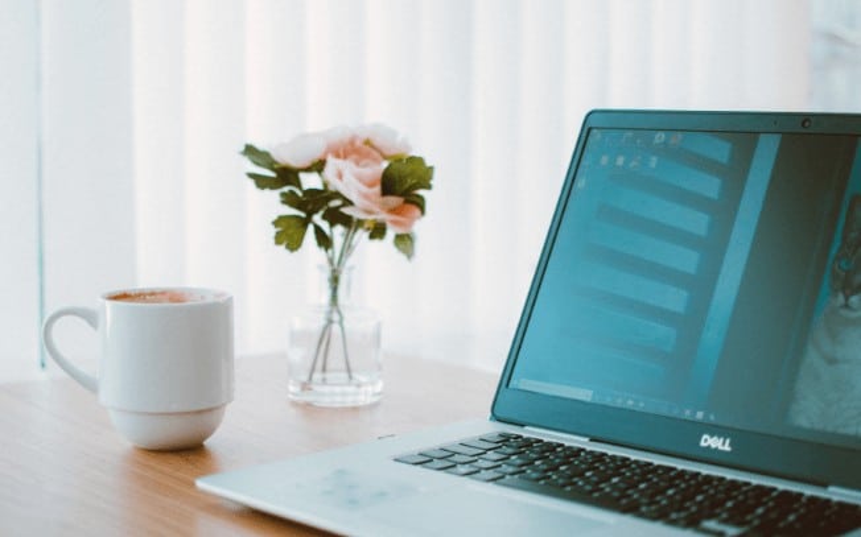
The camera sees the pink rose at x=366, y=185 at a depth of 1.21 m.
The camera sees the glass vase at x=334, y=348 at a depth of 1.26 m.
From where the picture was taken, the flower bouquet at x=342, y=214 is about 1.24 m away.
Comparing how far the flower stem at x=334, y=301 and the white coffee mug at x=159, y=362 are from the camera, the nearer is the white coffee mug.
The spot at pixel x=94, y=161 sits 1.60 m from the camera.
